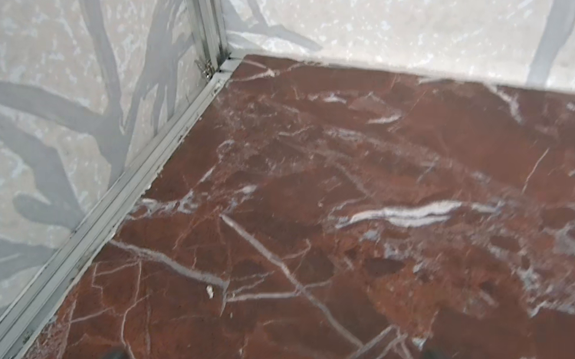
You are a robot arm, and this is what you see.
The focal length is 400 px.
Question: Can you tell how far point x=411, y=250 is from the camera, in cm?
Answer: ~29.2 centimeters

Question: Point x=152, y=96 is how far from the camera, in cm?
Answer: ~45.7 centimeters

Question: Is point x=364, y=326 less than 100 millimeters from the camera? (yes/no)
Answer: No

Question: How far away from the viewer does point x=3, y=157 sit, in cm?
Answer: ~30.6 centimeters

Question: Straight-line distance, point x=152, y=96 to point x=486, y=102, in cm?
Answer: ~36.2 centimeters

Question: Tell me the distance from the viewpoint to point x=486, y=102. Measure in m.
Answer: ~0.394 meters

